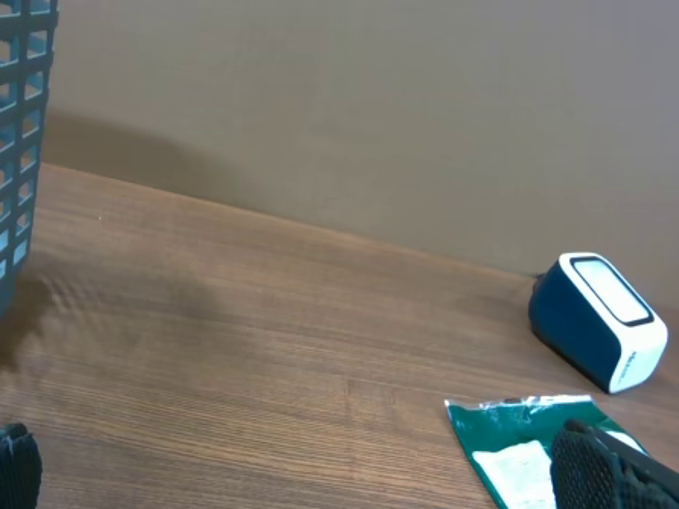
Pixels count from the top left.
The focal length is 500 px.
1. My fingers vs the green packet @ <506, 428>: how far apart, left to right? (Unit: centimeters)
right 15.7
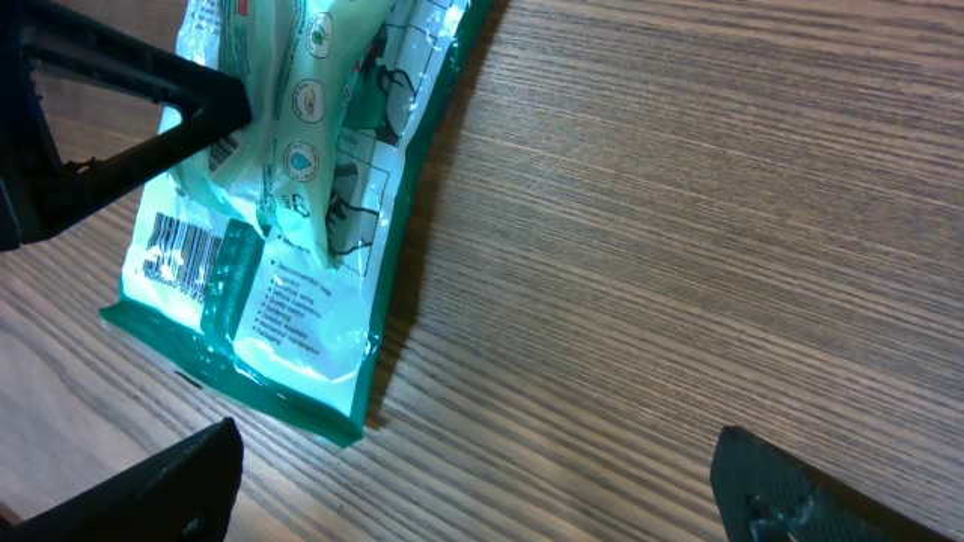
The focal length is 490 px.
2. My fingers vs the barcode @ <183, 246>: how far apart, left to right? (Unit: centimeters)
left 12.8
